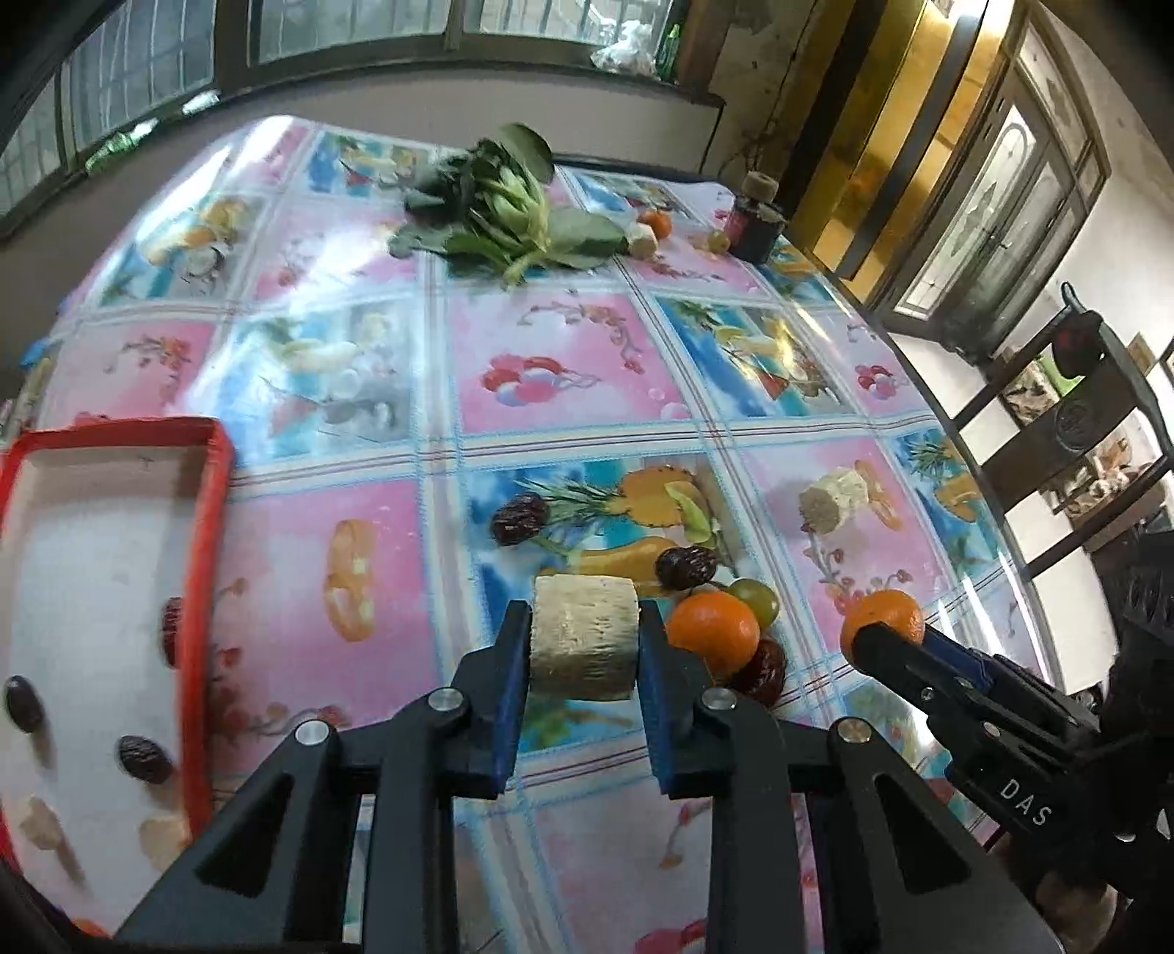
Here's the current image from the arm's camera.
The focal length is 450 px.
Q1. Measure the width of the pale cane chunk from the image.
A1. 2.5cm

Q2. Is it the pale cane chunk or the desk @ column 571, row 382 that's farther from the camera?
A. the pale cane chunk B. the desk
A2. B. the desk

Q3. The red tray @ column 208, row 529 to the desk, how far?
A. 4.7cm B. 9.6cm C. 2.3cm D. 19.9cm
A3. D. 19.9cm

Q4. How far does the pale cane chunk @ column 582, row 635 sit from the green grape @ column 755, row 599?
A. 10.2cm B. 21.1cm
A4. A. 10.2cm

